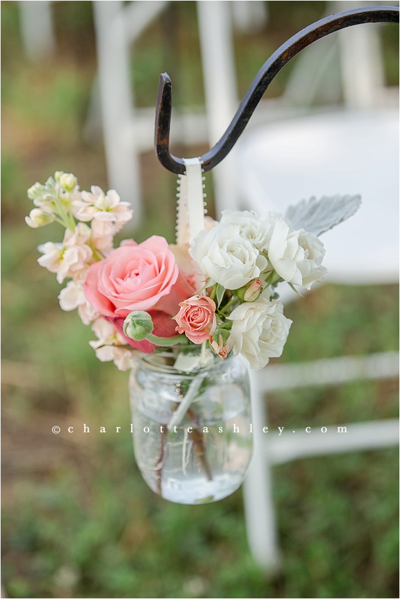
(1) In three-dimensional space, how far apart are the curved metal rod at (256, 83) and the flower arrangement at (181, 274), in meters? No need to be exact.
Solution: roughly 0.14 m
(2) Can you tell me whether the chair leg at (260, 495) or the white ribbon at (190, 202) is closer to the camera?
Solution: the white ribbon
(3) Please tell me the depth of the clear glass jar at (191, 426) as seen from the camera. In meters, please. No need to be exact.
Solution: roughly 0.75 m
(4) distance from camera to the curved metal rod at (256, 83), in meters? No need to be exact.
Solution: roughly 0.68 m
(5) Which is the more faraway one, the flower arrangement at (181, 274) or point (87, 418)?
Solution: point (87, 418)
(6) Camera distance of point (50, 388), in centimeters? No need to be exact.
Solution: roughly 191 cm
